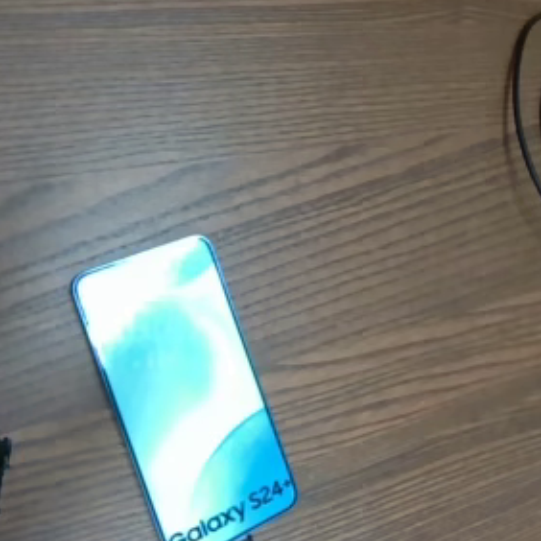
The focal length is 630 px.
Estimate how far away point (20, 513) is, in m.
0.293
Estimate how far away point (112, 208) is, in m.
0.331
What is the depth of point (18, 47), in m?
0.323
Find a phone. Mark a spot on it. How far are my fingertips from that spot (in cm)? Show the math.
Where the fingertips would meet: at (296, 446), depth ≈ 9.5 cm
Phone: at (154, 302), depth ≈ 32.4 cm
Ahead = object depth - fingertip depth = 32.4 - 9.5 = 22.9 cm
Right of the fingertips ≈ -7.6 cm
Down from the fingertips ≈ 0.6 cm
Distance = √(ahead² + right² + down²) = √(22.9² + (-7.6)² + 0.6²) = 24.1 cm
